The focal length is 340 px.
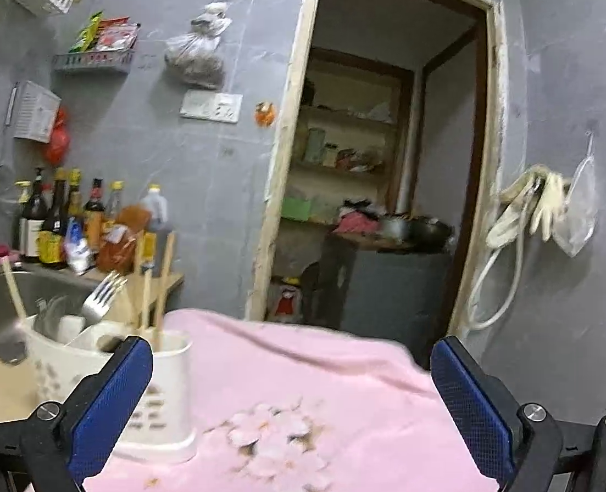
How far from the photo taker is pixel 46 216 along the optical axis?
0.702 m

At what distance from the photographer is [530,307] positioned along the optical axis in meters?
0.873

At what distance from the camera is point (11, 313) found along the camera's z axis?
602 mm

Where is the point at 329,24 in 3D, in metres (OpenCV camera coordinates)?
(0.196, -1.503, 1.936)

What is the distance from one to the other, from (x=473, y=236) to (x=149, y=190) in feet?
3.454

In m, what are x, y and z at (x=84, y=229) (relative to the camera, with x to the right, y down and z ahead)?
(-0.640, -0.048, 0.841)

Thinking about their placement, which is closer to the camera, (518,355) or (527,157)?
(518,355)

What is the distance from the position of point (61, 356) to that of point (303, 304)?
182.2 centimetres

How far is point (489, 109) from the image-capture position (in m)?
1.015

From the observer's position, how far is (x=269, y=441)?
34.3 cm

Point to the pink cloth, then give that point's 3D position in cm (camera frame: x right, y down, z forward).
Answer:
[286, 422], at (-1.9, 22.4, 38.7)

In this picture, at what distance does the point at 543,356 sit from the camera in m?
0.768

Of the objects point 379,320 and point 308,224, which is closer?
point 379,320

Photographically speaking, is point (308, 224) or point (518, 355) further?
point (308, 224)

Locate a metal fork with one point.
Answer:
[101, 295]

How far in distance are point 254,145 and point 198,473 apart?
33.15 inches

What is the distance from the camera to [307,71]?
2.178 metres

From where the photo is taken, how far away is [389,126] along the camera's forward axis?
2.211 meters

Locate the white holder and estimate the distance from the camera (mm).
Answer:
[165,416], 265 mm

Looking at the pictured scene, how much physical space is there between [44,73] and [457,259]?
1533mm
